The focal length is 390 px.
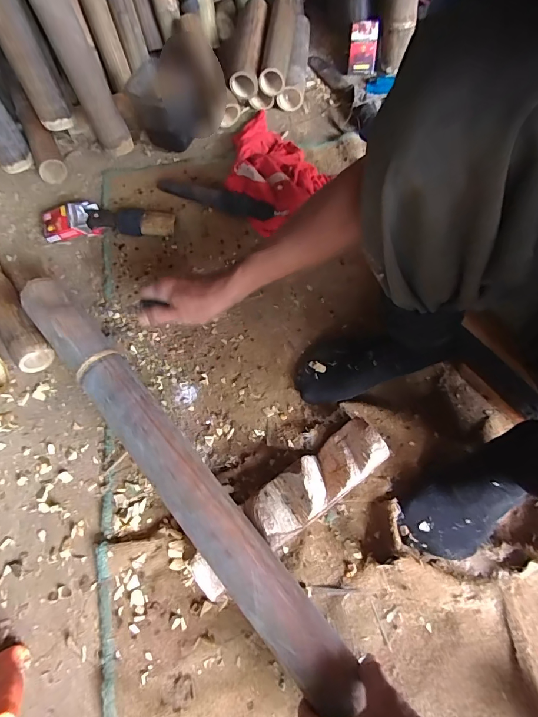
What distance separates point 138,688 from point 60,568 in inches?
7.18

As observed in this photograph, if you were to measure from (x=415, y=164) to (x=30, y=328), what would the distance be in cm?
62.6

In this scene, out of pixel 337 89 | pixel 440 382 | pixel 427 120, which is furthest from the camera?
pixel 337 89

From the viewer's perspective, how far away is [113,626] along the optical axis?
0.503 metres

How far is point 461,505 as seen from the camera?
1.662 ft

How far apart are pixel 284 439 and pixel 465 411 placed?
281 mm

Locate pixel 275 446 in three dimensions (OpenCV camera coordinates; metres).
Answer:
(0.009, 0.132, 0.581)

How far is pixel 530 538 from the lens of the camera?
50.3cm

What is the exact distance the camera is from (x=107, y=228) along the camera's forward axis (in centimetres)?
74.4

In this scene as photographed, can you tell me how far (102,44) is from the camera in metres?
0.806

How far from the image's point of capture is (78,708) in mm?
476

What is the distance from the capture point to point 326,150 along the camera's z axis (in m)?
0.802

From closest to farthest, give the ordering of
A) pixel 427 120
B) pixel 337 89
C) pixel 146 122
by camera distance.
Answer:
pixel 427 120
pixel 146 122
pixel 337 89

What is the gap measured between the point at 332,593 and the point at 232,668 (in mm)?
152

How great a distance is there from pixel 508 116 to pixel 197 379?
20.94 inches

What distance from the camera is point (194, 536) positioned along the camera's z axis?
18.21 inches

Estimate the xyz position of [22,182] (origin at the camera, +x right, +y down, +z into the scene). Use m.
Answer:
(-0.515, -0.368, 0.807)

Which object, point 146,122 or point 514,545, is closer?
point 514,545

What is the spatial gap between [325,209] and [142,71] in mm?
610

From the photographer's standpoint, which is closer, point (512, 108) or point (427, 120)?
point (512, 108)

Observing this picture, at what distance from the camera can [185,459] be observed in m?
0.482

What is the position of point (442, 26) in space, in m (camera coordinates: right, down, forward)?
(0.087, -0.166, 0.194)

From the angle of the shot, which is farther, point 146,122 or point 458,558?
point 146,122
